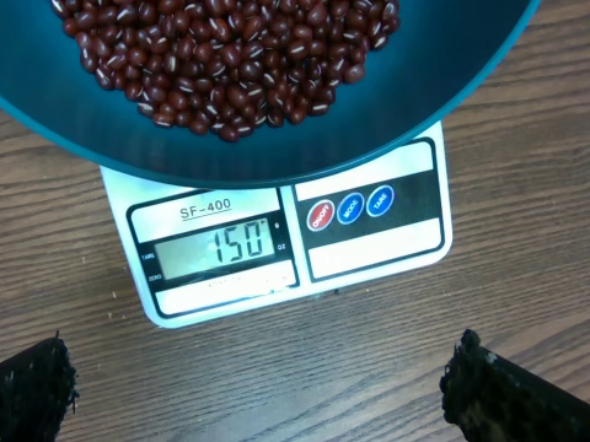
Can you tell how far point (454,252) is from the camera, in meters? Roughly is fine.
Roughly 0.22 m
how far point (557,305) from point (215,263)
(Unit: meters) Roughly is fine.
Roughly 0.19 m
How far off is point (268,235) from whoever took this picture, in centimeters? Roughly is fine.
Roughly 18 cm
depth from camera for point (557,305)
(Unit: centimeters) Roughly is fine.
Roughly 23 cm
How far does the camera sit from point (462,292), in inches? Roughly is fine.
Roughly 9 in
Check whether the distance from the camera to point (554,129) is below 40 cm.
Yes
